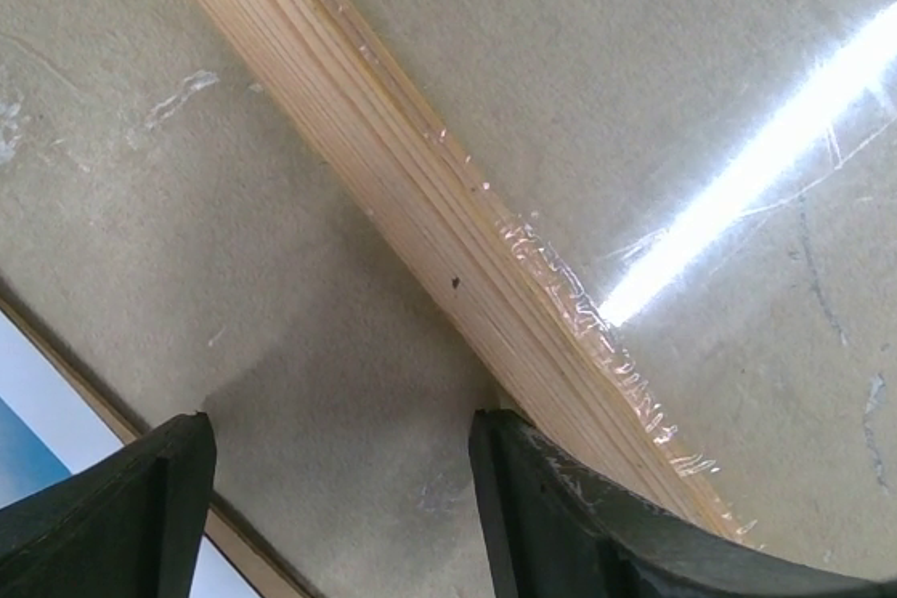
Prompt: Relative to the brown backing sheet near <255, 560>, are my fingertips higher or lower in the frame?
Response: Higher.

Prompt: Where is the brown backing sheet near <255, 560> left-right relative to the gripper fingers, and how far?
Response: Left by 2.2 cm.

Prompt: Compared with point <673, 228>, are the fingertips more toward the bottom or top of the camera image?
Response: Bottom.

